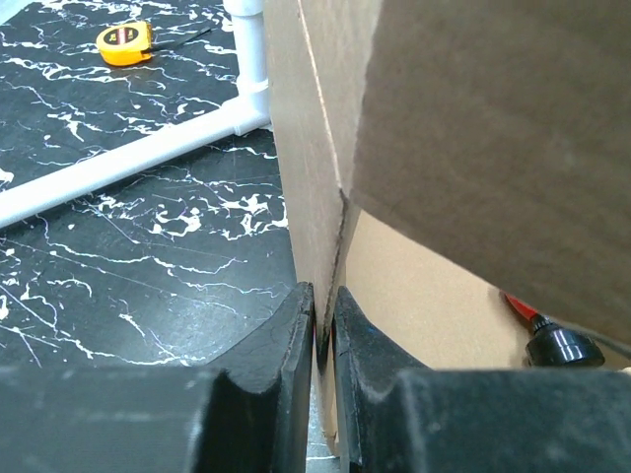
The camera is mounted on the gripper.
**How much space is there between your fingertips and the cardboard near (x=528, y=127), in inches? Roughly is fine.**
4 inches

